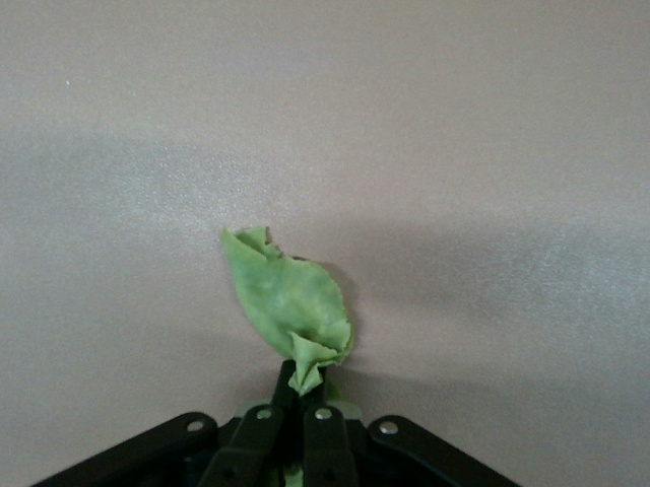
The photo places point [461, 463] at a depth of 3.8 in.
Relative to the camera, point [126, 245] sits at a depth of 6.4 in.
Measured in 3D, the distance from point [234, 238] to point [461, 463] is 4.3 in.
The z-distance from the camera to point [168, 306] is 6.4 in.
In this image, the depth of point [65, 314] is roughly 6.6 in.
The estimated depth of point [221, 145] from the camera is 6.3 in.
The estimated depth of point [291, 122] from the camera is 6.2 in.
